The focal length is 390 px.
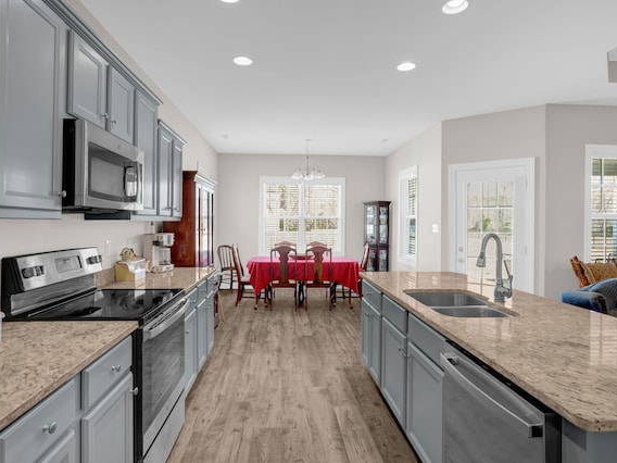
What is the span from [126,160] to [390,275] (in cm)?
221

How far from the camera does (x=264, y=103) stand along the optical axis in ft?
15.0

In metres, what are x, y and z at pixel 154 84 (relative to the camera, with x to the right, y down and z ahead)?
(-1.57, -1.50, 3.94)

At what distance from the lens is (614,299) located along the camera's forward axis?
8.63ft

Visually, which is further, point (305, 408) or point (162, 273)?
point (162, 273)

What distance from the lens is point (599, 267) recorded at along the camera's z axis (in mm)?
4400

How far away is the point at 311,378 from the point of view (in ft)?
10.9

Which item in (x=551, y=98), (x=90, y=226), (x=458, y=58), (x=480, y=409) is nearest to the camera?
(x=480, y=409)

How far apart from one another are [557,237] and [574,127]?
134 centimetres

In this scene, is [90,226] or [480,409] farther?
[90,226]

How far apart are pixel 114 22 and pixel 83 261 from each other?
1.69 metres

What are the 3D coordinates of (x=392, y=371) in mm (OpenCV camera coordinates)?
(543, 903, 2525)

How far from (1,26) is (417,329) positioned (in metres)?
2.14

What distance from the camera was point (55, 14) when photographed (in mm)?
1655

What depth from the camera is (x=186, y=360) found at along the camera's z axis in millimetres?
2681

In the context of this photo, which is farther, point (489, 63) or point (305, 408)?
point (489, 63)

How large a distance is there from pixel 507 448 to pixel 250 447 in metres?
1.59

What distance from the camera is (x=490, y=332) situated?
5.31ft

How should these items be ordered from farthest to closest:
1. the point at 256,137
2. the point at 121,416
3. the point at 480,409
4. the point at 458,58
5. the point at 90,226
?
1. the point at 256,137
2. the point at 458,58
3. the point at 90,226
4. the point at 121,416
5. the point at 480,409

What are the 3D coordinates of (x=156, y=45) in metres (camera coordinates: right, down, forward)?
(-1.20, -1.47, 3.06)

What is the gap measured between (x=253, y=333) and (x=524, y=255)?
3.48 metres

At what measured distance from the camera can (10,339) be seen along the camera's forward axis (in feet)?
4.78

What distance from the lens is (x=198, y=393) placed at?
117 inches
